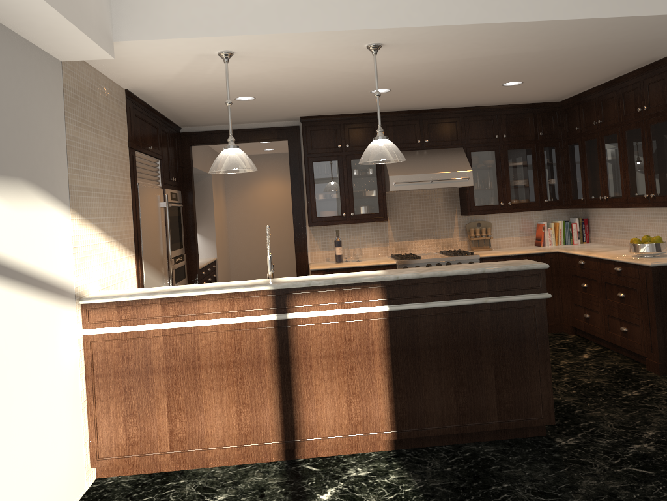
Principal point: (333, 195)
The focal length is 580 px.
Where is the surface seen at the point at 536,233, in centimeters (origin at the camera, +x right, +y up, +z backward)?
(245, -45, -693)

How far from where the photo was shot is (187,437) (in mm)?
3437

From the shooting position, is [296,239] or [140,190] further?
[296,239]

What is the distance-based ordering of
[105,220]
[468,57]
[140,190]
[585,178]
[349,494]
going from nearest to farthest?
1. [349,494]
2. [105,220]
3. [468,57]
4. [140,190]
5. [585,178]

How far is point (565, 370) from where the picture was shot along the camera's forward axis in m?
4.94

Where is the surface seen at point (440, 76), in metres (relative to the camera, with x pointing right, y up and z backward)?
(0.92, 1.02, -4.94)

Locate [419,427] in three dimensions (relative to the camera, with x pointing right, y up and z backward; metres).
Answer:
(0.53, -1.42, -3.52)

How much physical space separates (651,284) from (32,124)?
4621mm

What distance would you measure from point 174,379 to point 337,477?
1.11 meters

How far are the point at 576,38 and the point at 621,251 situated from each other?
103 inches

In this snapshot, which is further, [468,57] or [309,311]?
[468,57]

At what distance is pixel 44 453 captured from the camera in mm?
2831

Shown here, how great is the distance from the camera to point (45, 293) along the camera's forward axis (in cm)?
296

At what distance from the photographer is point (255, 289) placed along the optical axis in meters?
3.46

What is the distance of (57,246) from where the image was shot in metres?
3.14

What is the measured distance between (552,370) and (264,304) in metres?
2.87

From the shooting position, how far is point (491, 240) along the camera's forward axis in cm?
694

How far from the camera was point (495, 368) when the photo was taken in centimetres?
356

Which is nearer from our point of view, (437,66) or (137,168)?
(437,66)

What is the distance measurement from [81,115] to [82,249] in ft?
2.77

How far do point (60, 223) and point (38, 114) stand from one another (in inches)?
23.9

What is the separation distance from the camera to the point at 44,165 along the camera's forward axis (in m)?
3.05

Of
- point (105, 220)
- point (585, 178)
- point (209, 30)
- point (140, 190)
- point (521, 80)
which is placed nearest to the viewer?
point (209, 30)
